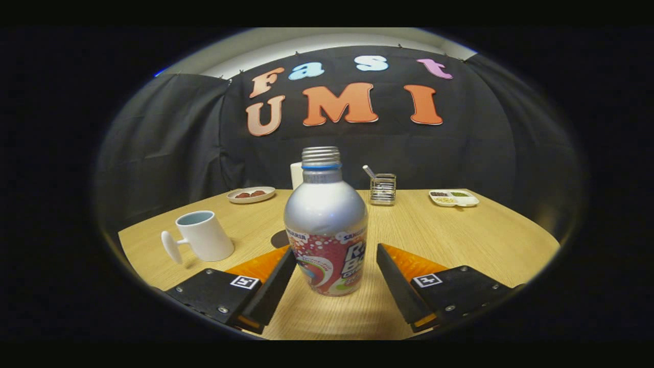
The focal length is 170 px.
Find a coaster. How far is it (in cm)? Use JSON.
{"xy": [280, 239], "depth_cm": 32.2}
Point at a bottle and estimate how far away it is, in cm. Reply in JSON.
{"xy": [326, 225], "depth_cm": 11.5}
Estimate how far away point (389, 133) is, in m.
0.697
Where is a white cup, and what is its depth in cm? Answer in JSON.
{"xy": [204, 236], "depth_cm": 20.2}
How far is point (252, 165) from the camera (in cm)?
92.1
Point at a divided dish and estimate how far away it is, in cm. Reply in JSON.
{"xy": [454, 198], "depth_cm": 45.4}
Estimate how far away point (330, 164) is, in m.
0.122
